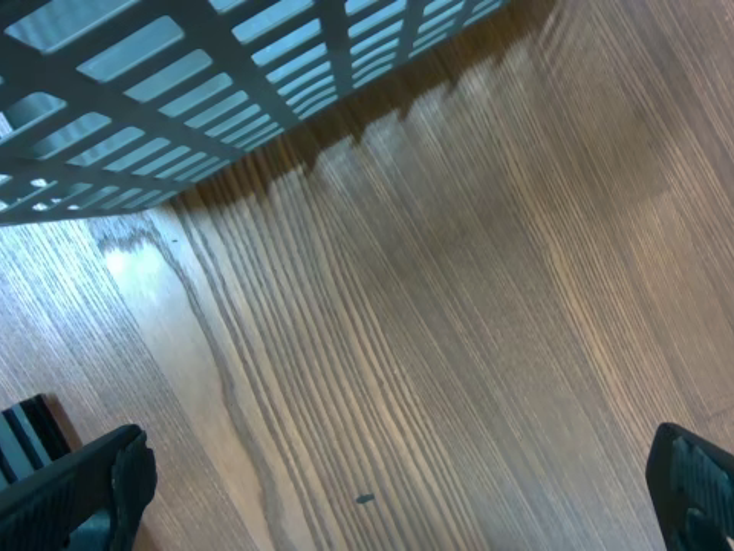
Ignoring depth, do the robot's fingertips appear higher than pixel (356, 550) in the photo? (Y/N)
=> Y.
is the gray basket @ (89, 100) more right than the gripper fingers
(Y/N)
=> N.
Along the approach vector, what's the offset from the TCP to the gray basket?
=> 73 mm.
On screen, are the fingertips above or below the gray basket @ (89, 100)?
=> Below.
